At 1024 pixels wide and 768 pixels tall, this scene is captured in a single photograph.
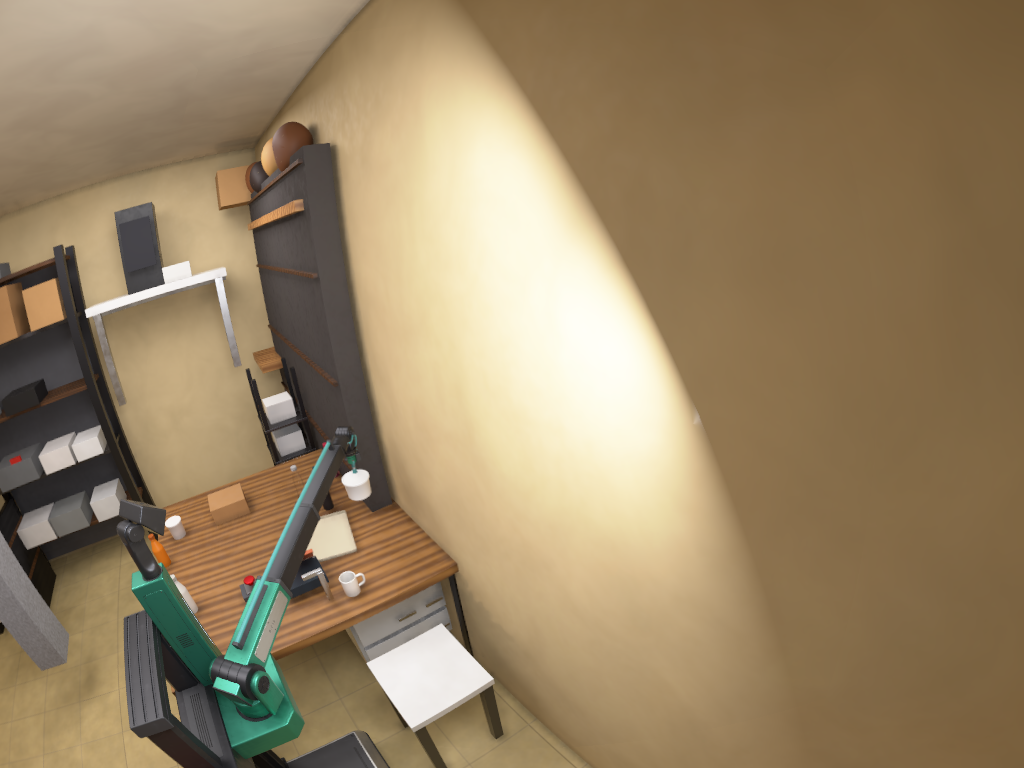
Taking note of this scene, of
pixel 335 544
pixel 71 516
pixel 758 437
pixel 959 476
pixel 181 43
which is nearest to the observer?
pixel 959 476

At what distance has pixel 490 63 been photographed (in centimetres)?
85.5

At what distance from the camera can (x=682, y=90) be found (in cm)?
56.9

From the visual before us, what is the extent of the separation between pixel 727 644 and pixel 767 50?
3.522 feet

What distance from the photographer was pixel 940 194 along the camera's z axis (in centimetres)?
34.4

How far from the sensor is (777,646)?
703 mm

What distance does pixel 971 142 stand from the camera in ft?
0.941

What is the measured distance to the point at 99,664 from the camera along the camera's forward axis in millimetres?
1794

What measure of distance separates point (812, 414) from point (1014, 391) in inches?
12.07

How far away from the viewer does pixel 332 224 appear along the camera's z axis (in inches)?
69.78

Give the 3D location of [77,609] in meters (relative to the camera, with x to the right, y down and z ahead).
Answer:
(-3.391, 1.760, 2.171)

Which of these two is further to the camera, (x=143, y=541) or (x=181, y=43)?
(x=181, y=43)

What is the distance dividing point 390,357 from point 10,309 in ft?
9.934

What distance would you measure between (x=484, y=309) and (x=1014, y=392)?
109.1 cm

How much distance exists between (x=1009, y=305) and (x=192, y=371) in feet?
14.653

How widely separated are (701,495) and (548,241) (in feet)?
1.884

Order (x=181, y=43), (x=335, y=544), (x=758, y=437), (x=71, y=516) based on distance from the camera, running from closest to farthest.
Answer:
(x=758, y=437), (x=181, y=43), (x=335, y=544), (x=71, y=516)

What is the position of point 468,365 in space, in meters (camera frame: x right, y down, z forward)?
(-0.122, -0.052, 1.302)

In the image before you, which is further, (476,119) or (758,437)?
(476,119)

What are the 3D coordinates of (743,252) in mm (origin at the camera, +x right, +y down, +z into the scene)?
(333, -189, 594)

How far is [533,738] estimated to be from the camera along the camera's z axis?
5.679 feet

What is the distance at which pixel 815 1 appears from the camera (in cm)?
35.8
